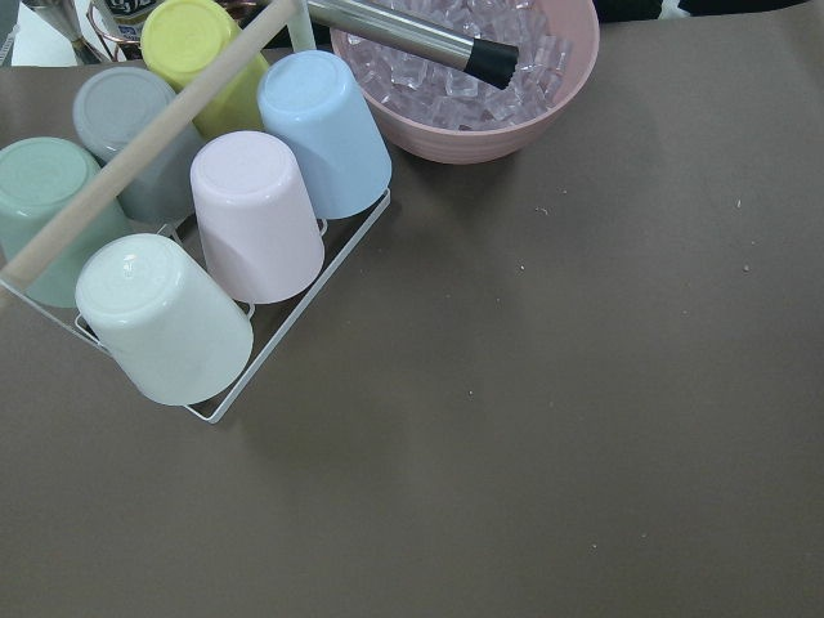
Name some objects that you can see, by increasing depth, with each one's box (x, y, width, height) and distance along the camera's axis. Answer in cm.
1. white cup: [76, 234, 176, 172], 29.8 cm
2. green cup: [0, 136, 131, 172], 31.6 cm
3. light pink cup: [191, 131, 133, 173], 33.4 cm
4. gray cup: [73, 67, 130, 157], 33.6 cm
5. light blue cup: [258, 50, 133, 169], 33.7 cm
6. yellow cup: [140, 0, 129, 140], 35.0 cm
7. metal muddler: [308, 0, 211, 89], 44.2 cm
8. white wire cup rack: [0, 188, 391, 236], 45.8 cm
9. pink bowl: [331, 0, 268, 164], 46.9 cm
10. clear ice cube: [431, 97, 30, 33], 46.9 cm
11. clear ice cube: [398, 93, 36, 31], 46.9 cm
12. clear ice cube: [484, 86, 37, 35], 47.4 cm
13. clear ice cube: [445, 68, 33, 29], 47.5 cm
14. clear ice cube: [550, 39, 22, 36], 47.8 cm
15. clear ice cube: [390, 53, 39, 36], 47.8 cm
16. clear ice cube: [533, 35, 24, 33], 48.7 cm

